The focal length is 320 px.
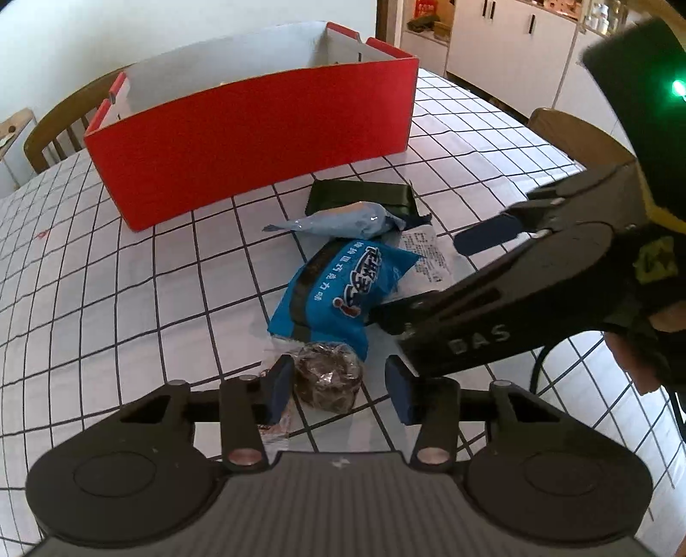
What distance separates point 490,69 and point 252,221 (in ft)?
7.683

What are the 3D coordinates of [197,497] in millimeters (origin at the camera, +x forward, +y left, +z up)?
(44, 26, -38)

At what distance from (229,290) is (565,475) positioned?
0.212 meters

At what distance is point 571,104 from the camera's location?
128.6cm

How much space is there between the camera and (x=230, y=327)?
0.199m

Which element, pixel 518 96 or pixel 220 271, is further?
pixel 518 96

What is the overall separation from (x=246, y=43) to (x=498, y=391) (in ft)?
1.453

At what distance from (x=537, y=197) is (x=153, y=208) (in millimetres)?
289

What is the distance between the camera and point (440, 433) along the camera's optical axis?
0.222 ft

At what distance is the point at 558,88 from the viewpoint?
1304 mm

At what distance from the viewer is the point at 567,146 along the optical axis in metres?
0.413

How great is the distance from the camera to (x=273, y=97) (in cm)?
20.2

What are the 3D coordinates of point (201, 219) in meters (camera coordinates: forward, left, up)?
(0.254, 0.119, 0.057)

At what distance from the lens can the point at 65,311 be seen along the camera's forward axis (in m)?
0.199

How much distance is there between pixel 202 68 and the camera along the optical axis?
0.312 meters

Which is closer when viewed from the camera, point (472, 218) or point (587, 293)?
point (587, 293)

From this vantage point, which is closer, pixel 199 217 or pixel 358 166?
pixel 199 217

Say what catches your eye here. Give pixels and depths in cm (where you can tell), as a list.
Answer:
- red box [257,142]: 23.3 cm
- clear-wrapped chocolate cake [328,375]
- checked table [107,300]: 20.7 cm
